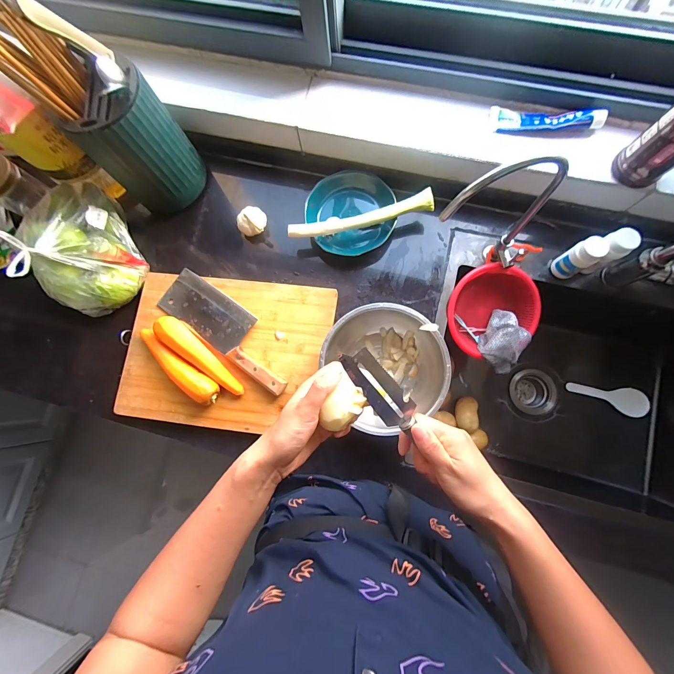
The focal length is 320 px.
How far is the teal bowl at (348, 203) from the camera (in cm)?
60.6
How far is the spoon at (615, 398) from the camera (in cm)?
71.2
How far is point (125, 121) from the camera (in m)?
0.500
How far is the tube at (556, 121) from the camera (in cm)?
52.6
